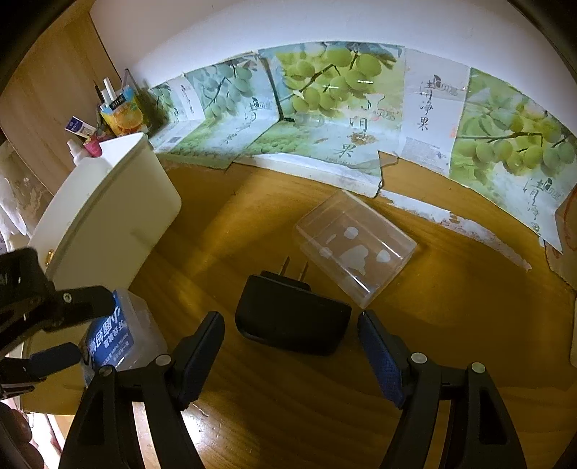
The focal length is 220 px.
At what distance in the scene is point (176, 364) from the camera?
2.73 inches

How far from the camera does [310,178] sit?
0.18m

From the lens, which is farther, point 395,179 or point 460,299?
point 395,179

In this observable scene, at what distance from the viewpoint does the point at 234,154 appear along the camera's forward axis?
22.8 cm

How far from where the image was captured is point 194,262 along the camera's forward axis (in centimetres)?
16.6

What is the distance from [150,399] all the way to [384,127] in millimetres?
271

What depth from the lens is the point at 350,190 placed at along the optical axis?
17.0 cm

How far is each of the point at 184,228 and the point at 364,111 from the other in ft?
0.70

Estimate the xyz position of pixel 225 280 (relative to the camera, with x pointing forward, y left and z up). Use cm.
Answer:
(15.2, 4.7, -1.8)

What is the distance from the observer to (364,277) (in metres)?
0.13

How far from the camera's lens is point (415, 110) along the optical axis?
15.4cm

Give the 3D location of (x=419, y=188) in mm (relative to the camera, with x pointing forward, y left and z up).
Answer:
(159, -107, 56)

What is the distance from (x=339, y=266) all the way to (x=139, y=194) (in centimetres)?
16.3

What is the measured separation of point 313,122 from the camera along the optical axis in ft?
0.75

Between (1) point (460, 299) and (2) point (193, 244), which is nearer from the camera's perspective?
(1) point (460, 299)

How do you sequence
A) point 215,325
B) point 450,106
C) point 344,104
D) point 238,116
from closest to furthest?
point 215,325, point 450,106, point 344,104, point 238,116

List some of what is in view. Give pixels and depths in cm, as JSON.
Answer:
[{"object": "desk", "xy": [450, 324], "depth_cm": 10.8}, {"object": "black plug adapter", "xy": [291, 313], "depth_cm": 10.9}]

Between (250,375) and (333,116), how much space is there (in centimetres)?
25.8
